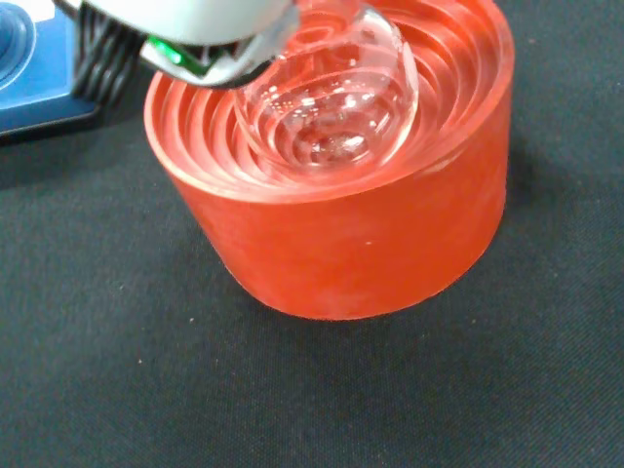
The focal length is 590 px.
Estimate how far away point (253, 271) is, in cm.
15.7
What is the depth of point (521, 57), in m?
0.214
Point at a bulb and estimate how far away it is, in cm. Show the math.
Position in the image: (332, 107)
Edge pixels: (282, 169), (387, 19)
Span in the image = √((387 - 282)² + (169 - 19)²) = 183 px
True span ≈ 4.6 cm
Depth = focal length · true span / span in the image = 590 · 4.6 / 183 = 14.8 cm
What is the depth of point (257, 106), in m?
0.154
